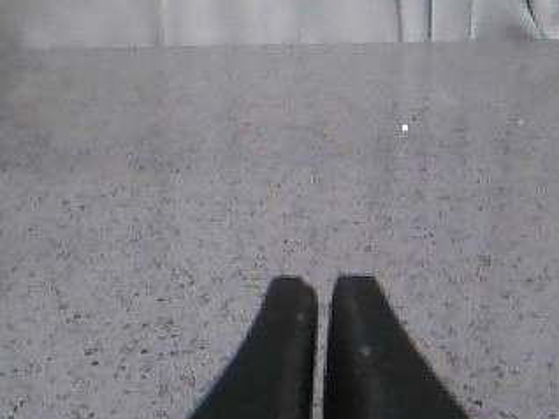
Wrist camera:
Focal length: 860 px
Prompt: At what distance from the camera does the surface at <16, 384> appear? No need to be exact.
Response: 32 cm

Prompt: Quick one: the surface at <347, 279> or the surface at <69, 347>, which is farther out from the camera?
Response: the surface at <69, 347>

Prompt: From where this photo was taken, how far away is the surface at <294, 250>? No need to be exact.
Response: 39 cm

